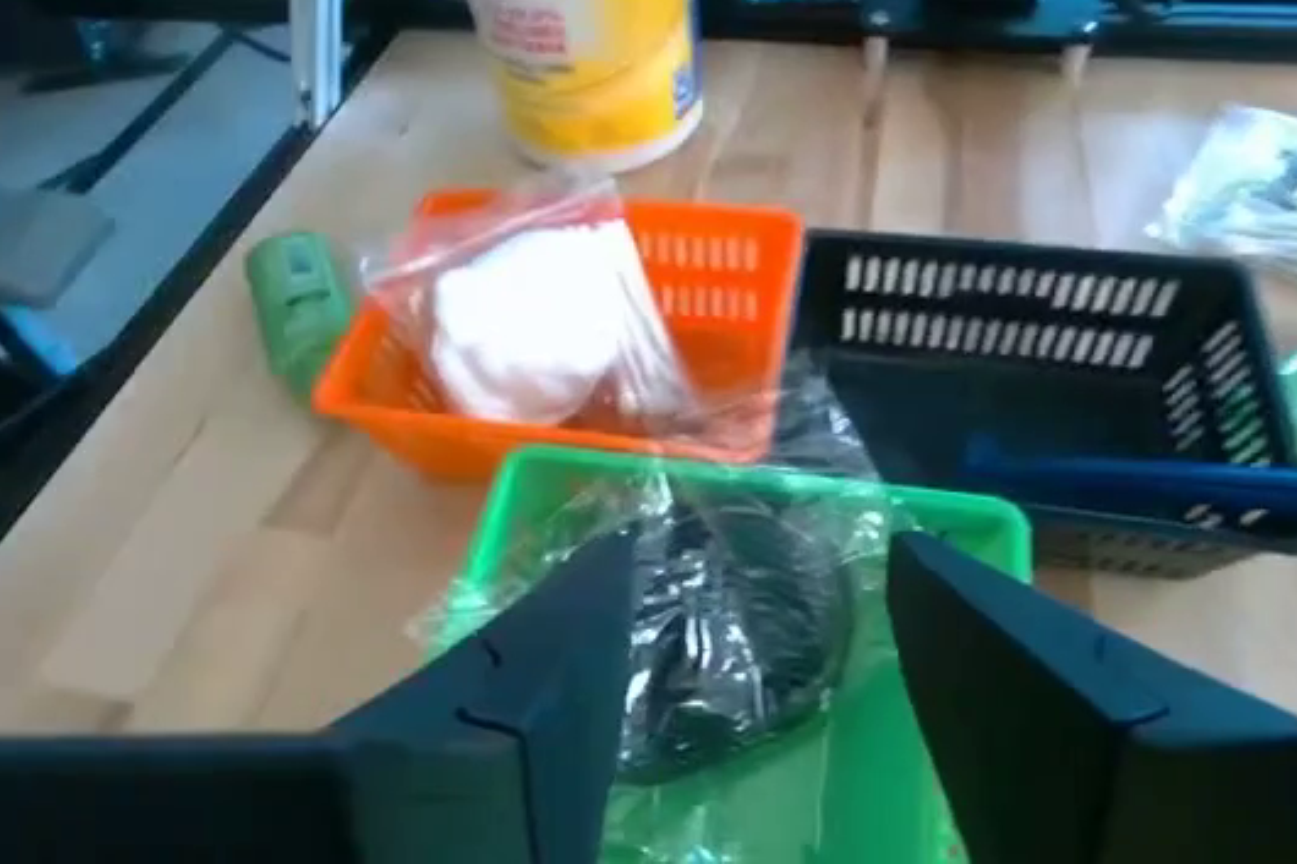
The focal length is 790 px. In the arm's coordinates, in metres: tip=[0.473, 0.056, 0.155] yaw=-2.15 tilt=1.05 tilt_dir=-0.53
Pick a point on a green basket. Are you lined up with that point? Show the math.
Green basket: at (874, 762)
Going straight down, the gripper lands at: (783, 819)
Error right in the image ≈ 0.028 m
Error up in the image ≈ 0.015 m
Image right, in the arm's axes = (cos(yaw), sin(yaw)) = (cos(-2.15), sin(-2.15)) = (-0.547, -0.837)
Image up, in the arm's axes = (-sin(yaw), cos(yaw)) = (0.837, -0.547)
Move = error right × image right + error up × image up = 0.028 × (-0.547, -0.837) + 0.015 × (0.837, -0.547) = (-0.003, -0.032) m
Target = tip + move = (0.473, 0.056) + (-0.003, -0.032) = (0.470, 0.024) m
Distance to move = √((-0.003)² + (-0.032)²) = 0.032 m
Lined up (within 0.02 m)? 0.032 ≥ 0.02, so no
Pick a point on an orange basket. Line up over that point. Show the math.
Orange basket: at (720, 248)
Going straight down, the gripper lands at: (783, 819)
Error right in the image ≈ -0.011 m
Error up in the image ≈ 0.192 m
Image right, in the arm's axes = (cos(yaw), sin(yaw)) = (cos(-2.15), sin(-2.15)) = (-0.547, -0.837)
Image up, in the arm's axes = (-sin(yaw), cos(yaw)) = (0.837, -0.547)
Move = error right × image right + error up × image up = -0.011 × (-0.547, -0.837) + 0.192 × (0.837, -0.547) = (0.167, -0.096) m
Target = tip + move = (0.473, 0.056) + (0.167, -0.096) = (0.640, -0.040) m
Distance to move = √(0.167² + (-0.096)²) = 0.193 m
Lined up already (within 0.02 m)? 0.193 ≥ 0.02, so no
